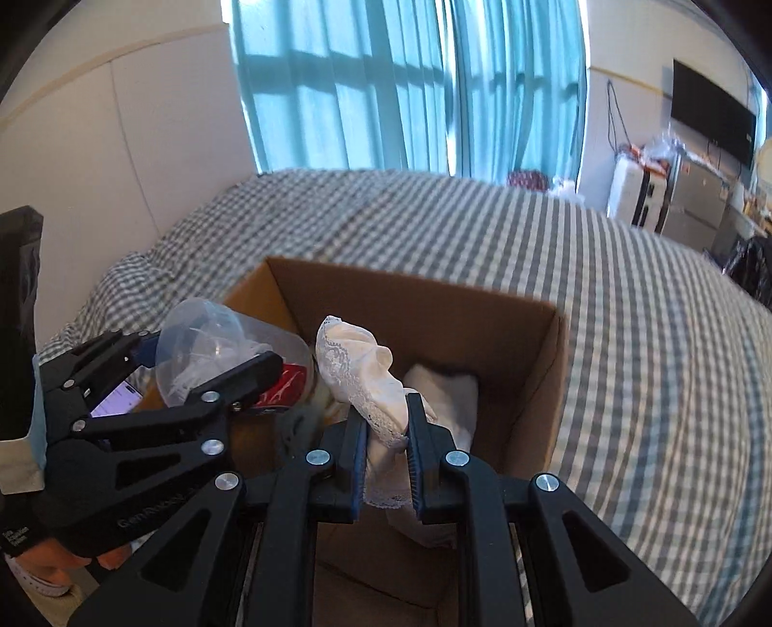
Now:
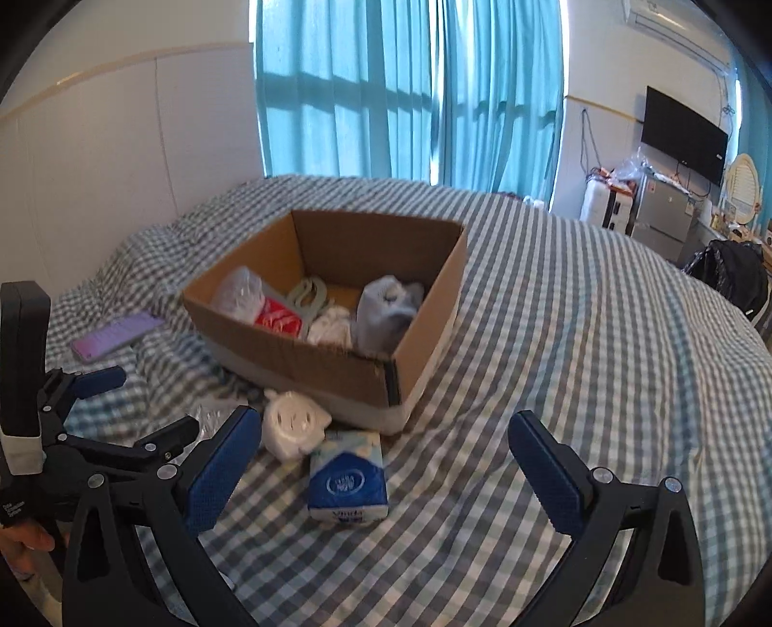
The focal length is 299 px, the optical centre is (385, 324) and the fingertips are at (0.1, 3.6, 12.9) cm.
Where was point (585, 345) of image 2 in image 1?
[674, 455]
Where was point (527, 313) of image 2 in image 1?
[611, 404]
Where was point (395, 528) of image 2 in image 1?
out of view
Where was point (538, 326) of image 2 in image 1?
[624, 427]
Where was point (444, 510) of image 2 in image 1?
out of view
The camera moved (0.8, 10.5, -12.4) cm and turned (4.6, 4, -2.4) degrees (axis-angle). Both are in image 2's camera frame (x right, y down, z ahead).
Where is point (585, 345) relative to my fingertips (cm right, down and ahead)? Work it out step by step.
Match in image 1: (674, 455)
Lens distortion: too large to triangulate
Depth ≈ 26.6 cm
Right of the camera ≈ 21.2 cm
Down from the camera ≈ 2.2 cm
Offset = (right, down, depth) − fingertips = (21.2, 2.2, 26.6) − (0.1, 3.6, 12.9) = (21.1, -1.4, 13.7) cm
Is that point where the fingertips would close? no
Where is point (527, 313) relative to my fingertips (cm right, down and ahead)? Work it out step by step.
Match in image 1: (611, 404)
Lens distortion: too large to triangulate
Depth ≈ 32.4 cm
Right of the camera ≈ 16.7 cm
Down from the camera ≈ -1.2 cm
Offset = (right, down, depth) − fingertips = (16.7, -1.2, 32.4) − (0.1, 3.6, 12.9) = (16.6, -4.8, 19.5) cm
Is that point where the fingertips would close? no
